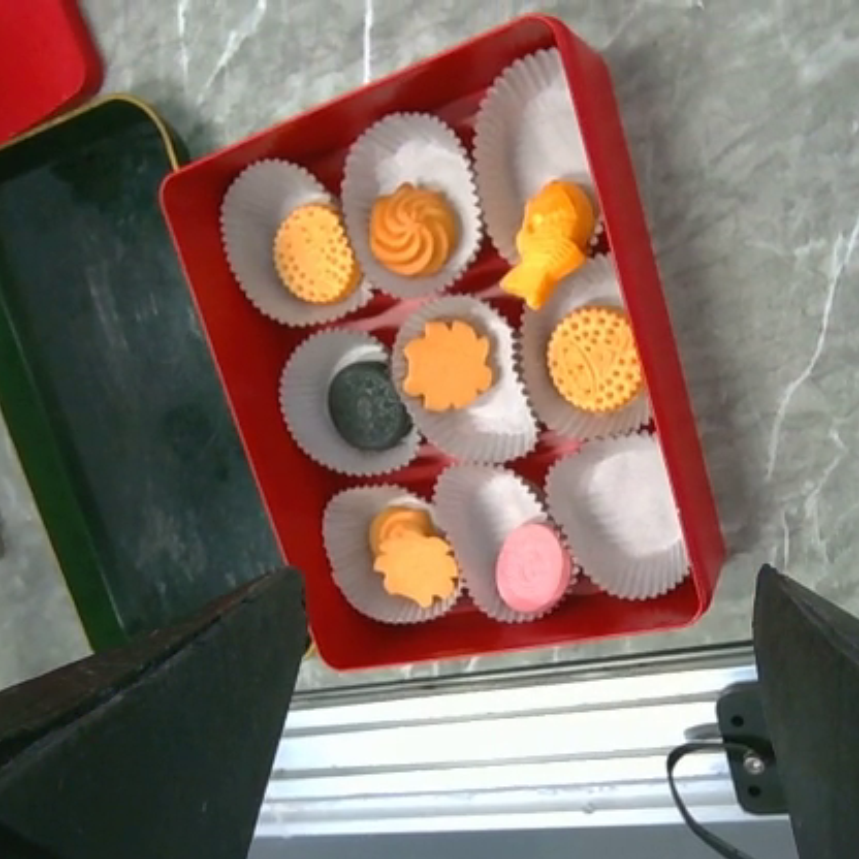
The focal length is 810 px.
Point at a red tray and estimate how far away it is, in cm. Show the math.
Position in the image: (447, 83)
Opposite edges: (367, 88), (558, 643)
Apparent size = sqrt((558 - 367)**2 + (643 - 88)**2) = 587 px
Physical size ~ 25.1 cm
Distance = focal length * physical size / apparent size = 810 * 25.1 / 587 = 34.6 cm
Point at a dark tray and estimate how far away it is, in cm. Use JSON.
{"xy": [48, 226], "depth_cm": 46.1}
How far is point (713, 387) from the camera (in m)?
0.372
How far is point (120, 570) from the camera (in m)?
0.515
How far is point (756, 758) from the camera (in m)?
0.404
